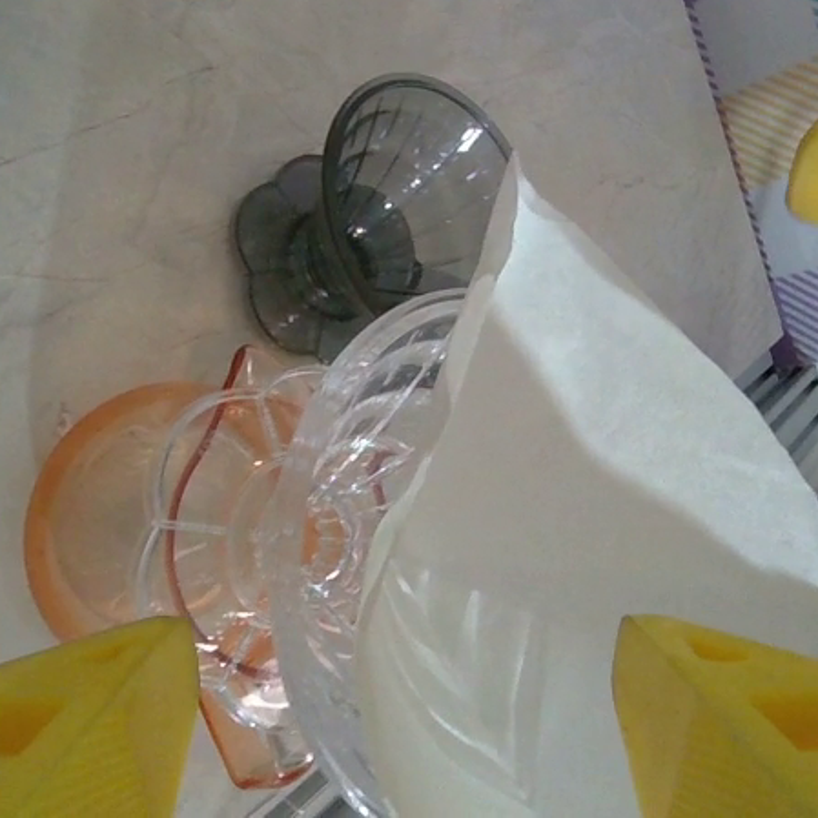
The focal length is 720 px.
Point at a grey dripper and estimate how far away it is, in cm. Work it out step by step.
Position in the image: (376, 199)
Edges: (263, 329), (484, 115)
Apparent size = sqrt((484 - 263)^2 + (329 - 115)^2) = 308 px
Actual size: about 12.2 cm
Depth = focal length * actual size / apparent size = 720 * 12.2 / 308 = 28.5 cm
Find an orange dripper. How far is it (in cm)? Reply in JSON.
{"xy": [102, 511], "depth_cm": 24.7}
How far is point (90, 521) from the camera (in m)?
0.244
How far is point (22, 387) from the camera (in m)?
0.238
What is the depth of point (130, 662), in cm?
7.5
